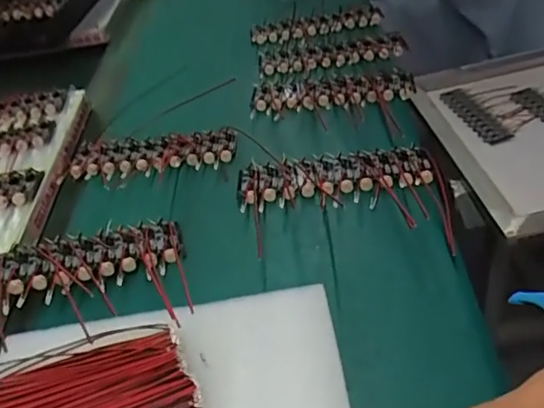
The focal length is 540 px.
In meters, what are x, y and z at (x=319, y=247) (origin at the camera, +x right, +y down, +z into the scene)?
(0.035, 0.032, 0.405)

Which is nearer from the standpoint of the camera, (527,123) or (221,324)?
(221,324)

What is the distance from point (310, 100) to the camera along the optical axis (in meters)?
0.539

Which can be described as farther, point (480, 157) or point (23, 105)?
point (480, 157)

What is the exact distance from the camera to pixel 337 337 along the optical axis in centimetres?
33.6

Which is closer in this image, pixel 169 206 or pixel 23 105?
pixel 169 206

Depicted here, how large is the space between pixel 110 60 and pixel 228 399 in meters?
0.537

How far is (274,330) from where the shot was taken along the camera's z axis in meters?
0.342

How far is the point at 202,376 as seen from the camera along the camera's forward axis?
32.6 centimetres

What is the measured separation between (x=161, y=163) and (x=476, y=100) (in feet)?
2.191

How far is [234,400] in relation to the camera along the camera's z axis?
31.1 cm

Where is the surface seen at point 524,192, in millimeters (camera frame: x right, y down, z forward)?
(379, -18, 818)

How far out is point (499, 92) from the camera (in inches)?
38.24

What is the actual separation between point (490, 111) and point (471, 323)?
700mm

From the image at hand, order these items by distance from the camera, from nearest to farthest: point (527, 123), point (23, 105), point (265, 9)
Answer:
point (23, 105) → point (265, 9) → point (527, 123)

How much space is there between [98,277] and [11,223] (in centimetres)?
11.5

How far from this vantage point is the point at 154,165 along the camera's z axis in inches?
19.71

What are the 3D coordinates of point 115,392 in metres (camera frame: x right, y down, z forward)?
(-0.089, 0.107, 0.311)

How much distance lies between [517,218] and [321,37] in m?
0.345

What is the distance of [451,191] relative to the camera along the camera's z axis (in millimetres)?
809

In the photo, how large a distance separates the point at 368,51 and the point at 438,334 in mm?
378

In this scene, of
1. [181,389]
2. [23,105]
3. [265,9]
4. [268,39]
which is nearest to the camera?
[181,389]

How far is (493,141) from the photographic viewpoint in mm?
868
